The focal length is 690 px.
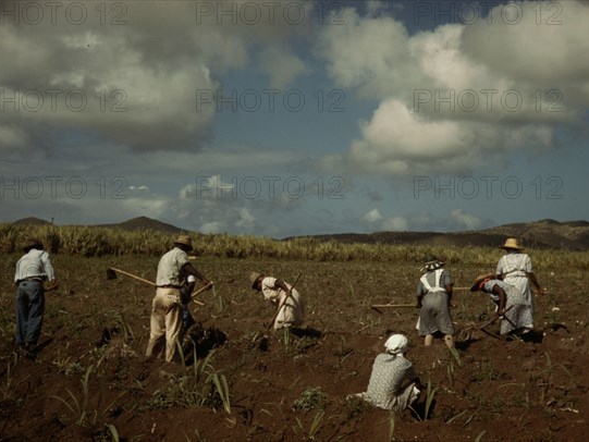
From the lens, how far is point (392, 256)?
32.4 m

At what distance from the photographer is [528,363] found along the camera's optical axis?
977cm

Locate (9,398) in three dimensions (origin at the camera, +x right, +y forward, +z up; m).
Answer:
(-3.32, 8.06, -2.07)

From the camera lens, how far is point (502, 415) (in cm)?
769

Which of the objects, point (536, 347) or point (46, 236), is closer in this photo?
point (536, 347)

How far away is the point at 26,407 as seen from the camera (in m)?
7.89

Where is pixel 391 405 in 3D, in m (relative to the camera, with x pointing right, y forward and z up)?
(1.12, 7.93, -2.13)

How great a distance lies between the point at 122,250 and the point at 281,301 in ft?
61.4

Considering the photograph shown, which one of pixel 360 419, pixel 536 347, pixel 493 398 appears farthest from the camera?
pixel 536 347

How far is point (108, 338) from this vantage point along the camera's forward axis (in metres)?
12.1

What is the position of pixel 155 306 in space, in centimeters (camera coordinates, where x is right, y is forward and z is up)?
(-217, 1076, -133)

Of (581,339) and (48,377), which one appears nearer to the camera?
(48,377)

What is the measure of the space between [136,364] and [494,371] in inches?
191

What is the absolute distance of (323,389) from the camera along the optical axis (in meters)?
9.12

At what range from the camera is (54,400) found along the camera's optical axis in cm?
803

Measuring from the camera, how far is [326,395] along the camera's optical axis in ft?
25.3

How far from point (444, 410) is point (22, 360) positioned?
538 cm

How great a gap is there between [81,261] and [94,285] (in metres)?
6.94

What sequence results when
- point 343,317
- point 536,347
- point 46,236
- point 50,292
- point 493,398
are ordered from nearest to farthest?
point 493,398 → point 536,347 → point 343,317 → point 50,292 → point 46,236

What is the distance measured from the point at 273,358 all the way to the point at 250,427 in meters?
2.82

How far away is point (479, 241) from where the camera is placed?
189 ft

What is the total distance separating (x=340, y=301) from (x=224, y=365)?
6902mm

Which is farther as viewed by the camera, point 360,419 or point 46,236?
point 46,236
